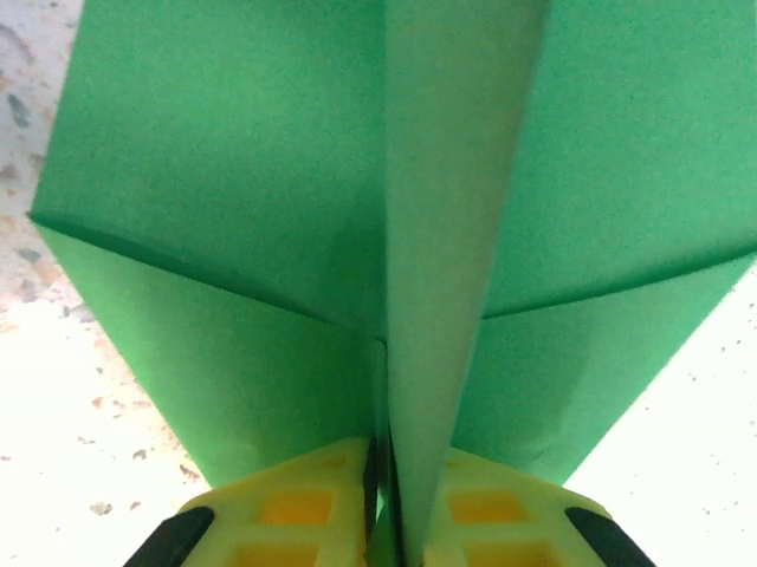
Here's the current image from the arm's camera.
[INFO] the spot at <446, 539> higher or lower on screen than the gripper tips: Lower
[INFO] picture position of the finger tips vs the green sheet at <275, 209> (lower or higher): Lower
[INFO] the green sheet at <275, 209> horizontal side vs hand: Left
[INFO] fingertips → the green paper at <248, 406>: 0.030 metres
